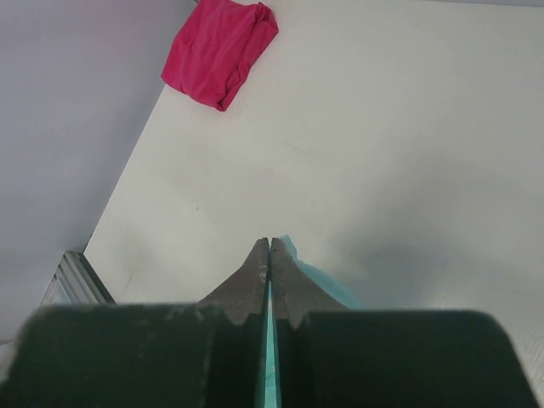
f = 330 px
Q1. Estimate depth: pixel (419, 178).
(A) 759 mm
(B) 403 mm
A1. B

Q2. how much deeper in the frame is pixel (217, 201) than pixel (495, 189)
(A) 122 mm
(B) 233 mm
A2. B

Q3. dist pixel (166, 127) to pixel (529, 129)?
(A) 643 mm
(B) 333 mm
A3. A

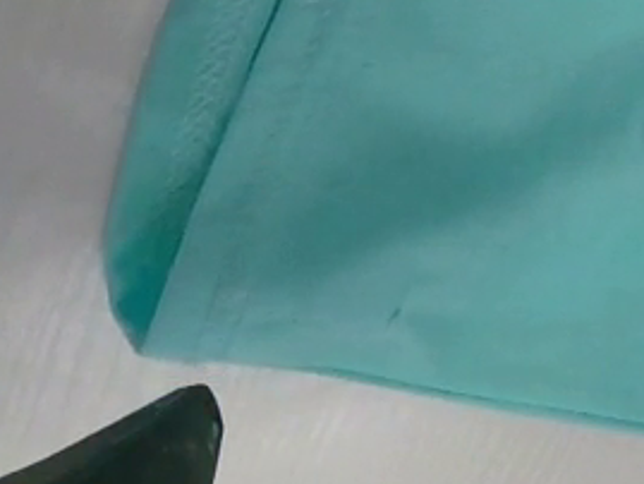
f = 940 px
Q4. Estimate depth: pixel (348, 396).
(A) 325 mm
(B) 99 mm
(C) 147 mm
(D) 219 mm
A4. D

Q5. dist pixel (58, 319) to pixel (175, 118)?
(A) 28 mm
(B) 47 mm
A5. B

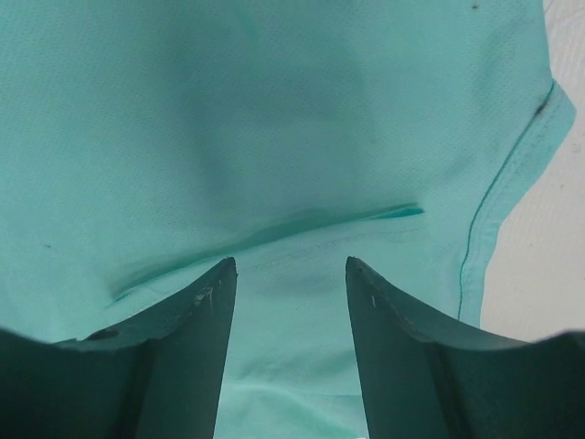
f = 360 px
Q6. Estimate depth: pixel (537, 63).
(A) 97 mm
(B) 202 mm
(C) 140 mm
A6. C

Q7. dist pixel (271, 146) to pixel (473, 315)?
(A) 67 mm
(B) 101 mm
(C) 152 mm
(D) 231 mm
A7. C

